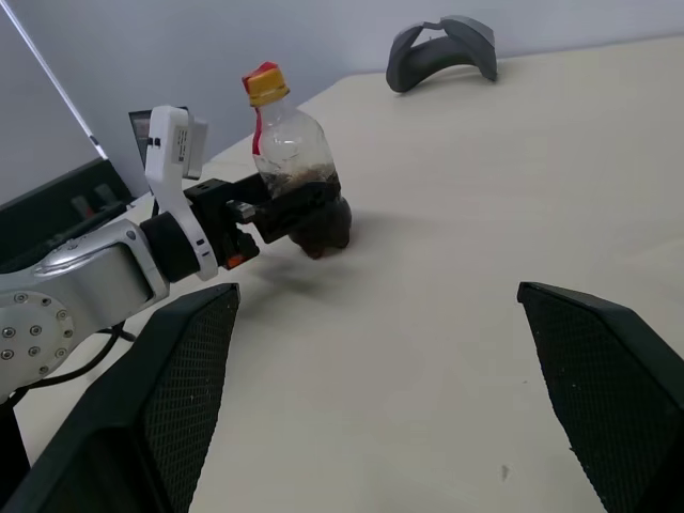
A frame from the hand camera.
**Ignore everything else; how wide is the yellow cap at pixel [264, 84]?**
27mm

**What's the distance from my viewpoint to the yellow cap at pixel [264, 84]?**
298mm

